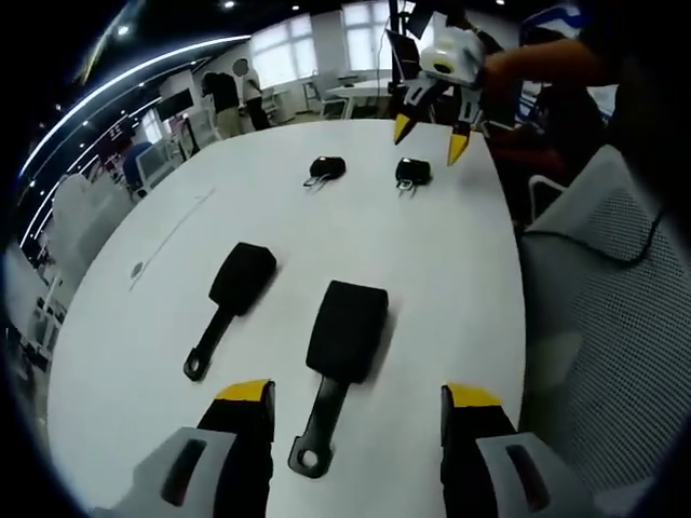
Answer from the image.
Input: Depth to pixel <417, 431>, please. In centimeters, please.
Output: 13.0 centimeters.
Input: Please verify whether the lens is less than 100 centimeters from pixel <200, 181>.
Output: Yep.
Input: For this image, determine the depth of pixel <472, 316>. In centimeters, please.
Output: 17.8 centimeters.
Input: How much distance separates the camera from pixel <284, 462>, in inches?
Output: 4.7 inches.
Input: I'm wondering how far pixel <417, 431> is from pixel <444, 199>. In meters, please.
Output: 0.270 meters.
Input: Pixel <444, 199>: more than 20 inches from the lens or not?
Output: Nope.
